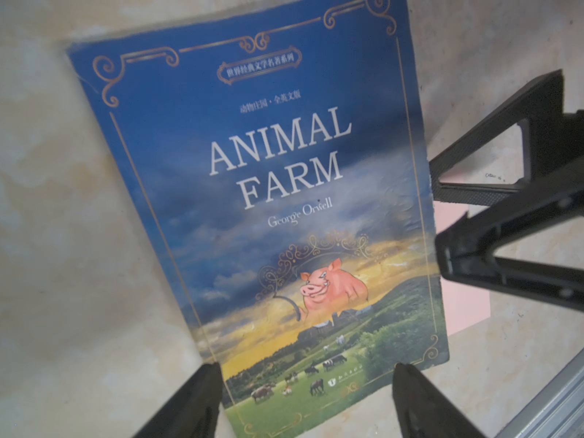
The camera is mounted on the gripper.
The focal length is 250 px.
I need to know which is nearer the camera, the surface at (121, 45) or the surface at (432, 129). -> The surface at (121, 45)
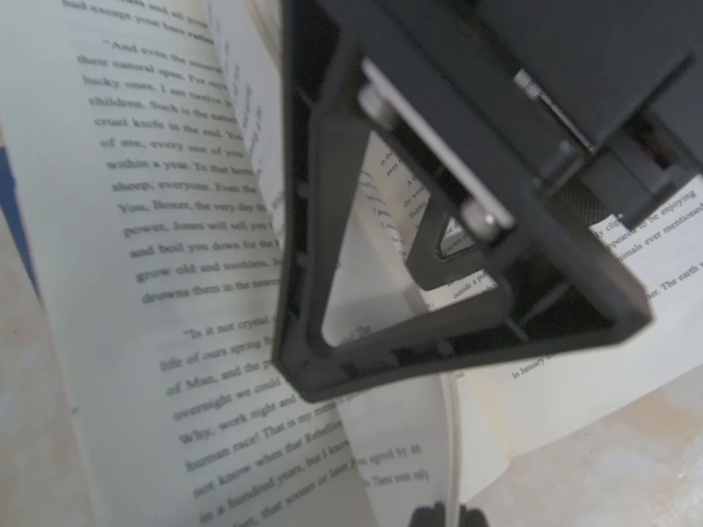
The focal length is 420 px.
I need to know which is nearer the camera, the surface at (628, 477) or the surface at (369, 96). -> The surface at (369, 96)
